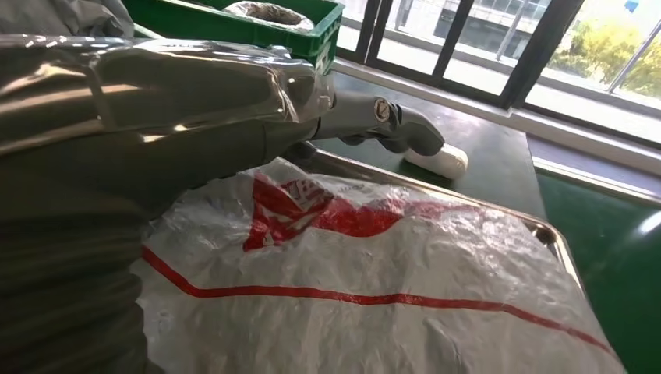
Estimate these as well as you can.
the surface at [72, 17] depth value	24 cm
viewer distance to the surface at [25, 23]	23 cm
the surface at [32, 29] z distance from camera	23 cm
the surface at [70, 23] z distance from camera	24 cm
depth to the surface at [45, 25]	23 cm
